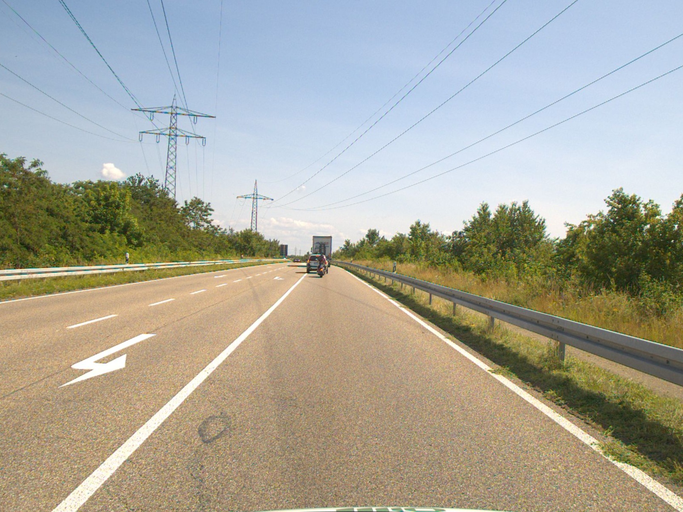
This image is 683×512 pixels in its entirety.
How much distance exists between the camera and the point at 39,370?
28.8 ft

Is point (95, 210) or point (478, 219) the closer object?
point (95, 210)

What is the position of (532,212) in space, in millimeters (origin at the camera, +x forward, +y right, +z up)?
(72156, 20070, 4371)

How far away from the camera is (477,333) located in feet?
43.2

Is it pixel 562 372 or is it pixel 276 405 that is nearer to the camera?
pixel 276 405

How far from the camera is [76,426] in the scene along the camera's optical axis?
19.6ft

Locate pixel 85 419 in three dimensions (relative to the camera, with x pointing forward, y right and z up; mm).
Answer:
(6216, -2293, -1397)

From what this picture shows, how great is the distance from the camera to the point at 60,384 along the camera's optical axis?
25.8 ft

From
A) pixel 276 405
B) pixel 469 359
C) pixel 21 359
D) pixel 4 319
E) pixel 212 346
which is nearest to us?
pixel 276 405

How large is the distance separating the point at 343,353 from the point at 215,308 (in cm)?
910

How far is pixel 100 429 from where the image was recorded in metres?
5.96

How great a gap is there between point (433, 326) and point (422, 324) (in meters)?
0.58

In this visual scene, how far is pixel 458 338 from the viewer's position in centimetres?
1302

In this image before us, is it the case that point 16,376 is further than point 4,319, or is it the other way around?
point 4,319

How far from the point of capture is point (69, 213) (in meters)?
46.2

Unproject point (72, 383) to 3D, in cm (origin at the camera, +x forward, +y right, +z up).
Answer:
(789, -305, -138)

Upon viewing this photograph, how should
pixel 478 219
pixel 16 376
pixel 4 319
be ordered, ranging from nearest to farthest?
pixel 16 376, pixel 4 319, pixel 478 219

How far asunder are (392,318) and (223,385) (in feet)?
30.5

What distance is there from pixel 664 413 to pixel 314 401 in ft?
11.0

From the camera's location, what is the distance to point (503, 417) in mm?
6651

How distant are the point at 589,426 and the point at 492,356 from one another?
14.2 ft

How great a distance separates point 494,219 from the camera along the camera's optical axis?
228 ft

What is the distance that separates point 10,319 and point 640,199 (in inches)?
761
